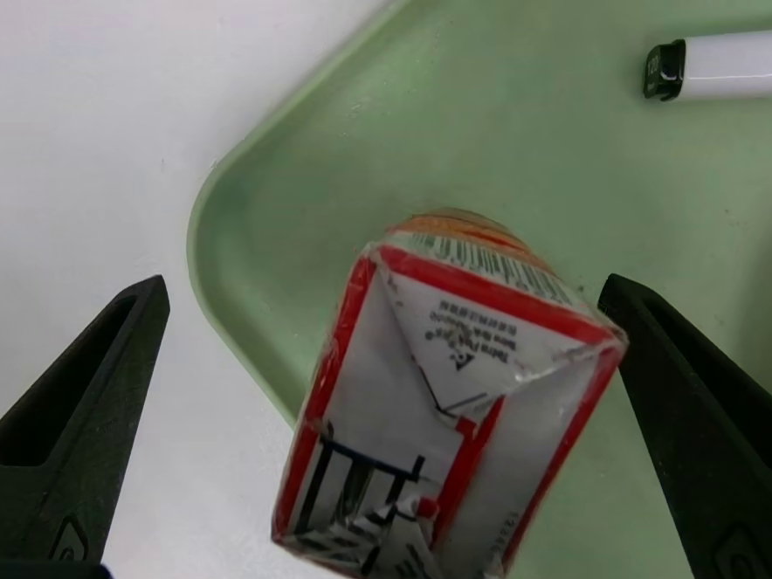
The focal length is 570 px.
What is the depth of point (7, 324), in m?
0.192
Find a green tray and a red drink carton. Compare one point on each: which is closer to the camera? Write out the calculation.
Green tray: at (555, 140), depth ≈ 14.9 cm
Red drink carton: at (441, 419), depth ≈ 7.2 cm
Depths: 7.2 < 14.9
Answer: red drink carton
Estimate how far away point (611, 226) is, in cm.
14.9
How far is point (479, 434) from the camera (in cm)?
7.1
